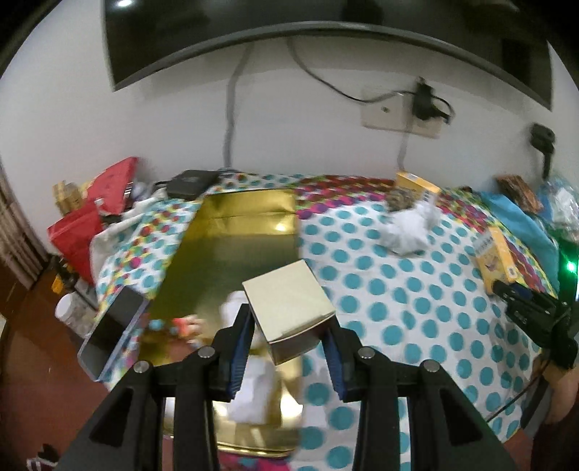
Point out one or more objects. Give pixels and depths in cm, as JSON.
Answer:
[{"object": "small beige carton", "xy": [288, 306], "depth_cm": 8.2}, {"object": "gold-lined tray", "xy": [232, 253], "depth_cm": 32.0}]

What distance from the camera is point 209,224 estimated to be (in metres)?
0.362

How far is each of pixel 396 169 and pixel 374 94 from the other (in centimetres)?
17.8

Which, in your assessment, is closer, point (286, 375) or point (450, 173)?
point (286, 375)

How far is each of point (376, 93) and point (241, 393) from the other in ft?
1.627

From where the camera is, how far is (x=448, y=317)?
213mm

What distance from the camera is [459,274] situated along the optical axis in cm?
25.3

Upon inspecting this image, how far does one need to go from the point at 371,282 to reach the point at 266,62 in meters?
0.435

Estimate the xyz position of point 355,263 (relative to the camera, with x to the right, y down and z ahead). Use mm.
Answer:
(95, 18, 292)

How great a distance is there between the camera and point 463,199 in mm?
385

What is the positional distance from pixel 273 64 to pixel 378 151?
28.5 centimetres

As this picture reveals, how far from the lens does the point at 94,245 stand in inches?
13.29

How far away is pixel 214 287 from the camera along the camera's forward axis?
10.97 inches

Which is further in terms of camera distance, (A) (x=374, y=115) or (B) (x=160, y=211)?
(B) (x=160, y=211)

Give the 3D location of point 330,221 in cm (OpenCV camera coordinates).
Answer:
(7.3, -4.8, 36.1)

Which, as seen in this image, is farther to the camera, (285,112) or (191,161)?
(191,161)

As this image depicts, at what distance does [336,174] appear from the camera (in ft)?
1.552

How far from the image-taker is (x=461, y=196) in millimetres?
391
